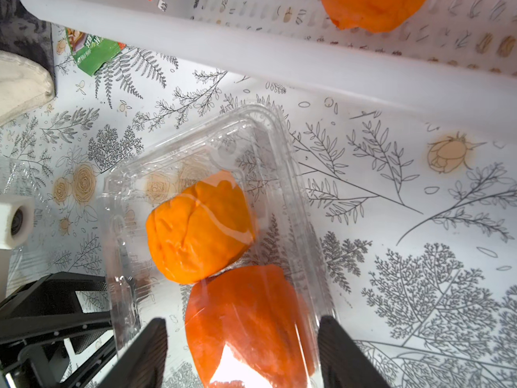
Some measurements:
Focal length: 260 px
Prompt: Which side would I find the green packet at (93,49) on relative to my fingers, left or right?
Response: Left.

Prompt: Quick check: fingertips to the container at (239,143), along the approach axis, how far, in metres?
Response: 0.133 metres.

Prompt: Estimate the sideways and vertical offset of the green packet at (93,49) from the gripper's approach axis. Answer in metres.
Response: Left: 0.156 metres, then up: 0.081 metres.

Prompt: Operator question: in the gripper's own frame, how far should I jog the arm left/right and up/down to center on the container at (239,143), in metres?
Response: Left: 0.001 metres, then up: 0.021 metres.

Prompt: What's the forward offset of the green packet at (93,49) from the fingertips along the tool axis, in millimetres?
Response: 243 millimetres.

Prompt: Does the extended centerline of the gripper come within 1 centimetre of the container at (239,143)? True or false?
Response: False.

